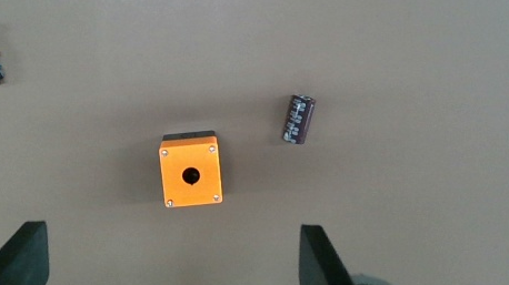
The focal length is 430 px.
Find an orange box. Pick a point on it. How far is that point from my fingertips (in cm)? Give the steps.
Where the fingertips would meet: pixel (177, 235), depth ~ 16.4 cm
Orange box: pixel (189, 161), depth ~ 53.0 cm
Forward = object depth - fingertip depth = 53.0 - 16.4 = 36.6 cm
Right of the fingertips ~ -1.0 cm
Down from the fingertips ~ 4.1 cm
Straight-line distance = sqrt(forward**2 + right**2 + down**2) = sqrt(36.6**2 + (-1.0)**2 + 4.1**2) = 36.8 cm
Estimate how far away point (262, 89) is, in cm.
58.1
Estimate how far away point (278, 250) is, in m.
0.619
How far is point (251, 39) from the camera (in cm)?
57.0
